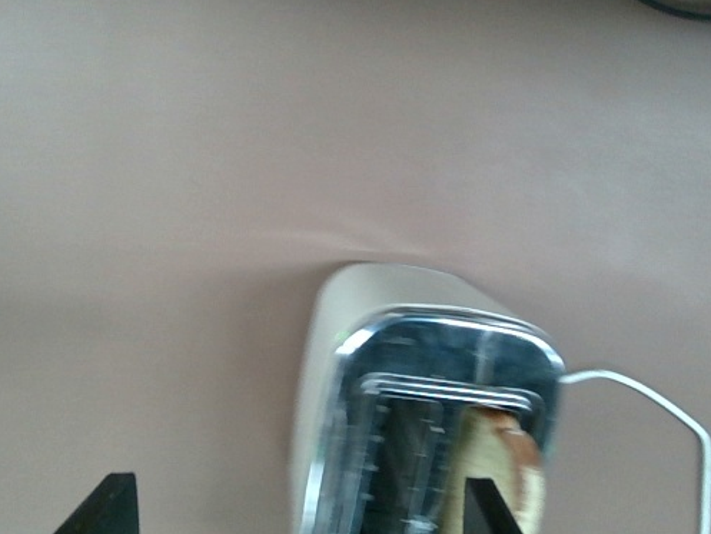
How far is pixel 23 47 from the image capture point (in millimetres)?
437

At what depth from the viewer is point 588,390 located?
558 mm

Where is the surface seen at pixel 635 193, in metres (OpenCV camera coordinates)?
(0.264, -0.068, 0.527)

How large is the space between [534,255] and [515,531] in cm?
43.4

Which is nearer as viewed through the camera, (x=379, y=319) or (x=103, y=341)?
(x=379, y=319)

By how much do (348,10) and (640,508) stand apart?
1.912 feet

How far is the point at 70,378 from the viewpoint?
48.8 centimetres

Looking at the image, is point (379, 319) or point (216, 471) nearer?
point (379, 319)

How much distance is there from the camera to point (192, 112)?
462mm

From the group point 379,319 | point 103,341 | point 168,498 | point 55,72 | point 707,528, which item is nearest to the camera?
point 379,319

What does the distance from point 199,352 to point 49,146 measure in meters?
0.21

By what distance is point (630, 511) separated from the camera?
1.940ft

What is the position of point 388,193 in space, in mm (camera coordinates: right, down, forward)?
(29, -64, 496)

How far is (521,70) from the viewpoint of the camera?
49.3 cm

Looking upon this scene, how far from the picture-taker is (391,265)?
1.629 feet

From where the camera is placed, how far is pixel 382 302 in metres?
0.35

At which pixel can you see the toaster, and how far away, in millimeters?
(376,413), 339 millimeters

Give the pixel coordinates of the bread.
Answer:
[507, 480]

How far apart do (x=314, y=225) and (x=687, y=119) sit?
359mm
